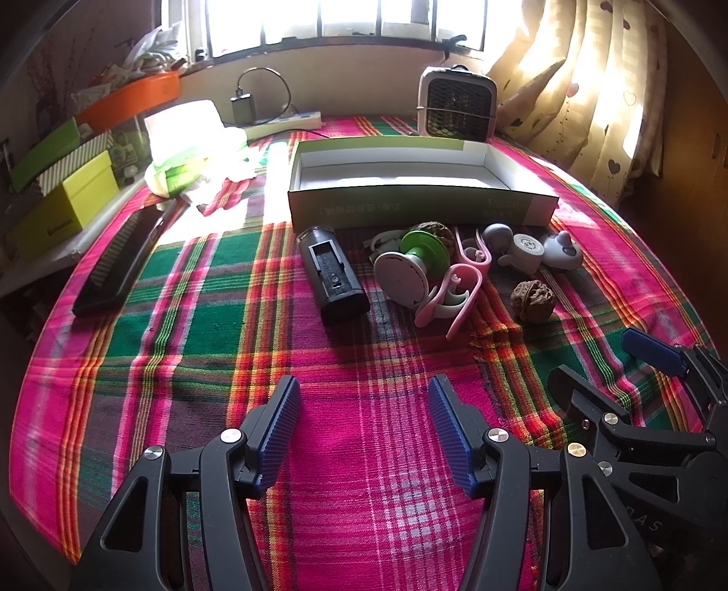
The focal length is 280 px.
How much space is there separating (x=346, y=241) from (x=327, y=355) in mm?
95

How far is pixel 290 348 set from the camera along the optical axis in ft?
0.460

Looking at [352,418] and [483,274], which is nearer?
[352,418]

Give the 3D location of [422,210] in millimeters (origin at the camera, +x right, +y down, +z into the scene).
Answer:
(45, -76, 201)

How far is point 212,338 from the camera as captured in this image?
0.143 meters

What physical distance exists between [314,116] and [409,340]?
0.498 meters

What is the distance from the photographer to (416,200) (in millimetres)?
194

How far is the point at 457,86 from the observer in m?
0.285

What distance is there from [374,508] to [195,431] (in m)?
0.089

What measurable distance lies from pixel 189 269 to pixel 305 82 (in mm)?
601

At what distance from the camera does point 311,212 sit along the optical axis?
19.1 centimetres

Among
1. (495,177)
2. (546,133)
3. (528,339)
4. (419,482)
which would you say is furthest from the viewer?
(546,133)

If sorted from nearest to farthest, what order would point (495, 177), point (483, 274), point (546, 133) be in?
point (483, 274) < point (495, 177) < point (546, 133)

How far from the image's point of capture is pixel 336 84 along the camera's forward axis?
1.671 ft

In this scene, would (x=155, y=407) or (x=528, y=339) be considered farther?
(x=528, y=339)

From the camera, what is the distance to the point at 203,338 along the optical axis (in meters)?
0.144

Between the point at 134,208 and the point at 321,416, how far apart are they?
0.388 metres

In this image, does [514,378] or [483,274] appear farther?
[483,274]

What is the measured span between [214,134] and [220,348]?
33.6 cm

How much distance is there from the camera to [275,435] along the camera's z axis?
83mm

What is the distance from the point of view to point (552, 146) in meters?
0.581

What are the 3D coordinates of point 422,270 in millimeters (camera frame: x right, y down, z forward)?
(32, -21, 148)

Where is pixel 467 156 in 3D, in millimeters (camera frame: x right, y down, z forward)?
(132, -196, 302)
